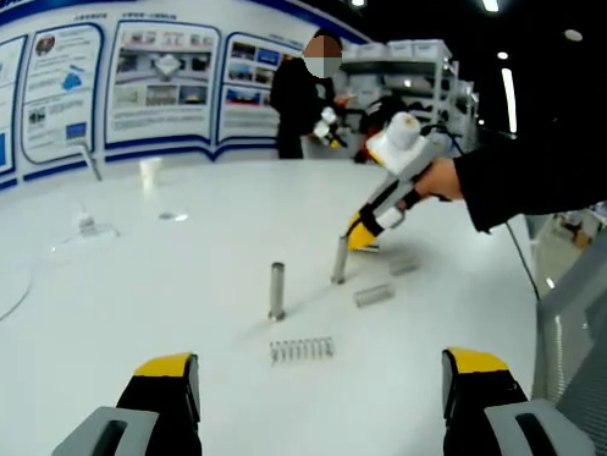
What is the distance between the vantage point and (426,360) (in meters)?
0.19

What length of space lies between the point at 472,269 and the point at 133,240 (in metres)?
0.55

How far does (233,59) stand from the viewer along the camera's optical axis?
1.94m

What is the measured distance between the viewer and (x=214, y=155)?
2.22m

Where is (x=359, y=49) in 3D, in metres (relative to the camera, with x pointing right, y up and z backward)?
(0.595, 1.984, -2.337)

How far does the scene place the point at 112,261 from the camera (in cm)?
29.3

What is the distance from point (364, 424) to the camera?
13.6 cm

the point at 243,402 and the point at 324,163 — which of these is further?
the point at 324,163

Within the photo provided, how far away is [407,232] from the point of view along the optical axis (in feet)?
1.60

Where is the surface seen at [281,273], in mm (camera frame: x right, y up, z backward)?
(-19, -39, -219)

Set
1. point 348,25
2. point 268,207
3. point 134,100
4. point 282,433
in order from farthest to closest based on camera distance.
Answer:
1. point 348,25
2. point 134,100
3. point 268,207
4. point 282,433

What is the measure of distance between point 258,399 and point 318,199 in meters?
0.54

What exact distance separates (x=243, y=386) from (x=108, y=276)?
233 millimetres

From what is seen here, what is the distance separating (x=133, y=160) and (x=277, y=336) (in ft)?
6.88

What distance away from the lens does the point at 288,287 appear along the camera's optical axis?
28.9 cm

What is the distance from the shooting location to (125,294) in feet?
0.78

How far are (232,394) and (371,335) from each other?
13.6cm

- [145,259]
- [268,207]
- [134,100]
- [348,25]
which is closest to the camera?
[145,259]

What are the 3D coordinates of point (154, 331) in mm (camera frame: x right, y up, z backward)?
(-139, -94, -197)

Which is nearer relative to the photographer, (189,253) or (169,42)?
(189,253)

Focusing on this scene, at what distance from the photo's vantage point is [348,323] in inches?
9.42

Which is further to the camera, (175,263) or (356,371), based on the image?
(175,263)

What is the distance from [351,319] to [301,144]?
138.4 cm
